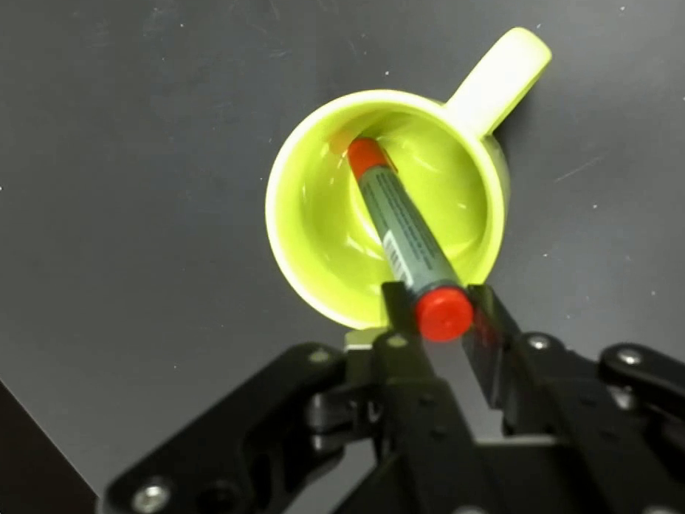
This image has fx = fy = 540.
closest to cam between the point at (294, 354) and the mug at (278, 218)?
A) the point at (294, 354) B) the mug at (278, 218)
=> A
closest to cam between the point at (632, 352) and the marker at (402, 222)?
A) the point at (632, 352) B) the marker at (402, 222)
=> A
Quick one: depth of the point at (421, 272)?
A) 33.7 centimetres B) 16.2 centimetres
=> B
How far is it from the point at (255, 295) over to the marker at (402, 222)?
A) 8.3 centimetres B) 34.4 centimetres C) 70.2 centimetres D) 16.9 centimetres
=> D
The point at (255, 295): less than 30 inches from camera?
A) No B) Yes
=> B
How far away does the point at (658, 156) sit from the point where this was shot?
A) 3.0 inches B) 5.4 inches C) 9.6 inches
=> C
